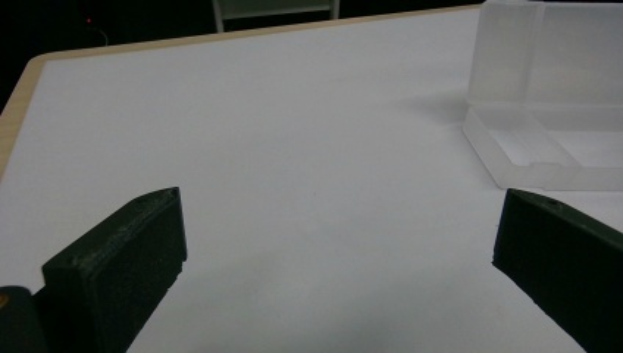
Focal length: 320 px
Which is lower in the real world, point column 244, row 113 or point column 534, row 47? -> Point column 244, row 113.
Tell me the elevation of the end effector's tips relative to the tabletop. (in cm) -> 6.5 centimeters.
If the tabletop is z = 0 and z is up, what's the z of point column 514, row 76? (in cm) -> 3.7 centimeters.
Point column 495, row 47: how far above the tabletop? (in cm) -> 5.7 centimeters.
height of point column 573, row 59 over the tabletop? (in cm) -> 4.9 centimeters.
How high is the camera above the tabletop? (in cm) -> 14.7 centimeters.
